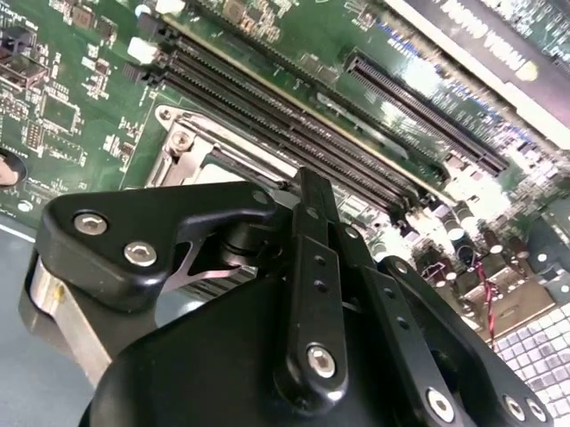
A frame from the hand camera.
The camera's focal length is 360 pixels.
Does the surface at 62,189 sit beyond the 10 cm mark from the camera? Write 1 for yes and 0 for no.
1
I need the depth offset of the surface at 507,182 relative to the surface at 391,82, please. No need to be exact.
around 4 cm
Answer this for the image: the surface at 318,259 closer to the camera than the surface at 194,107? Write 1 for yes and 0 for no.
1
Does the surface at 111,20 appear closer to the camera than the surface at 562,114 in this picture? Write 1 for yes and 0 for no.
0
The surface at 194,107 and the surface at 318,259: distance? No need to be exact.
around 11 cm
